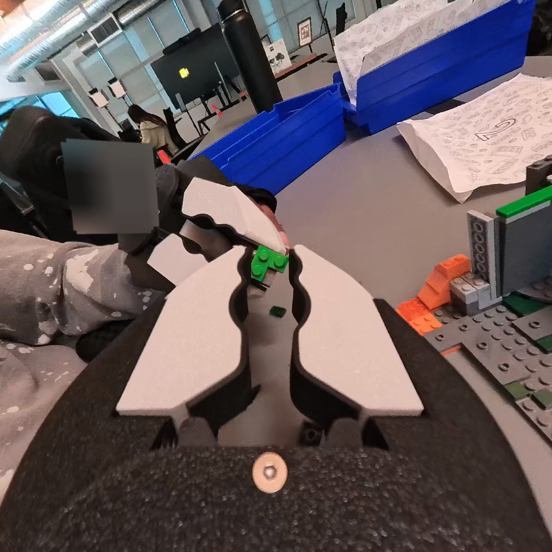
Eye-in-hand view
### how far away is the grey bench at (355, 184) from the camera in this shot
[1] 81.2 centimeters
[2] 42.9 centimeters
2

### Camera-to-surface at (296, 326) range?
[1] 52.8 centimeters
[2] 26.9 centimeters
2

### How far away from the viewer does the printed paper bag at (508, 124) sit?
[1] 75.2 centimeters
[2] 35.5 centimeters
2

### Work out how far the surface at (499, 372) is from the camera's viewpoint.
[1] 8.0 centimeters
[2] 3.8 centimeters
[3] 16.8 centimeters
[4] 35.1 centimeters
3

### How far away does the surface at (213, 412) sit from the point where this was shot?
[1] 2.0 centimeters
[2] 1.1 centimeters
[3] 7.0 centimeters
[4] 3.7 centimeters
3

### Checking: how far is the surface at (546, 114) from my camera right now?
[1] 32.3 centimeters
[2] 59.2 centimeters
1

### Is the gap between the camera and the surface at (534, 382) smaller than 36 centimeters?
[1] Yes
[2] No
1

